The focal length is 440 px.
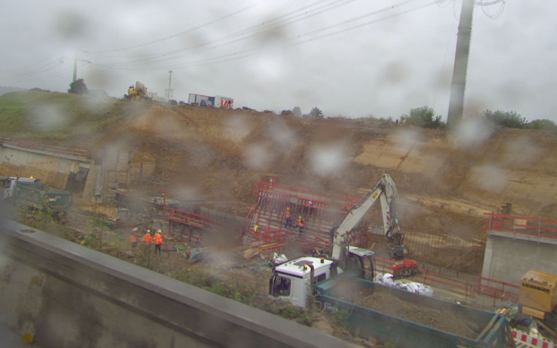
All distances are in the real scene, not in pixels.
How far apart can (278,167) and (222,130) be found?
1543 centimetres

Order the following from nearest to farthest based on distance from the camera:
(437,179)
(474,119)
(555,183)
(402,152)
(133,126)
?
(555,183)
(437,179)
(402,152)
(133,126)
(474,119)

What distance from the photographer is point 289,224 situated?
39.2 metres

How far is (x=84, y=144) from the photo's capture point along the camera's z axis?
2744 inches

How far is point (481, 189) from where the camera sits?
51679 millimetres

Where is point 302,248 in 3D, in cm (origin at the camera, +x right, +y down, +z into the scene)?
(206, 598, 3699)

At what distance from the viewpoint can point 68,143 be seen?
7228cm

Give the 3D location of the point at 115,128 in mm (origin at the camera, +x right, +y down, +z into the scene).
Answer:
(-26974, -7268, 72663)

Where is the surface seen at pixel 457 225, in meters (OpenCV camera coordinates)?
(18.34, 5.09, 45.19)

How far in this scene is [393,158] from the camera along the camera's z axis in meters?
59.5

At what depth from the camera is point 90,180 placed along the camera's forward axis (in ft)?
197

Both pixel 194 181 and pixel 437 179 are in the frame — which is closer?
pixel 437 179

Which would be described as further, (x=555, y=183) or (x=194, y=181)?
(x=194, y=181)

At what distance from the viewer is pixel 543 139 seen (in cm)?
5099

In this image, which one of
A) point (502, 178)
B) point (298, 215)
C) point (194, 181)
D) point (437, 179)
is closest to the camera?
point (298, 215)

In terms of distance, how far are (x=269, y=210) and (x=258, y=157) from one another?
25345 millimetres

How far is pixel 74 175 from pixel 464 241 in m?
51.0

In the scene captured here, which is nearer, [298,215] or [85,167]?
[298,215]

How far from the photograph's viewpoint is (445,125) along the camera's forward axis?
233 feet

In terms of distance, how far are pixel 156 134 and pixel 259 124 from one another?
16718mm

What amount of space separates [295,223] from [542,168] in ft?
97.0

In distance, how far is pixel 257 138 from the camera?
69865 millimetres

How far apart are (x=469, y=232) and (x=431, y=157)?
15.0 meters
